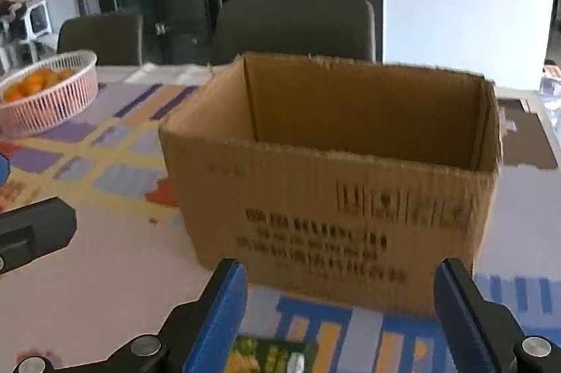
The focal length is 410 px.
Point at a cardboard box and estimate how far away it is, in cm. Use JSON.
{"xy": [335, 176], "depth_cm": 24.3}
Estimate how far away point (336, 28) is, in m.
0.825
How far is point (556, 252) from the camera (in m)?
0.354
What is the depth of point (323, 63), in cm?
36.4
